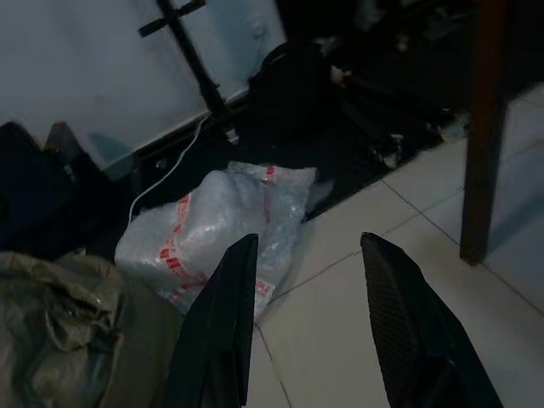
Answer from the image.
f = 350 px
Tell me: point (284, 256) or point (109, 353), which is nearer the camera?
Point (109, 353)
How much larger is the depth of point (214, 190) than that of point (485, 263) in cm?
13.6 centimeters
Camera-to-point (285, 368) range in cm?
74.5 centimeters
depth from camera for point (84, 367)
(Unit: cm)
62.2 centimeters
How far would I have to move to get from point (414, 299) to point (485, 263) in a straight line in cm?
82.2 centimeters
How much distance separates the camera from point (414, 299) in cm?
7.9 centimeters
how far apart point (109, 353) and point (285, 368)
(Unit: cm)
35.9 centimeters
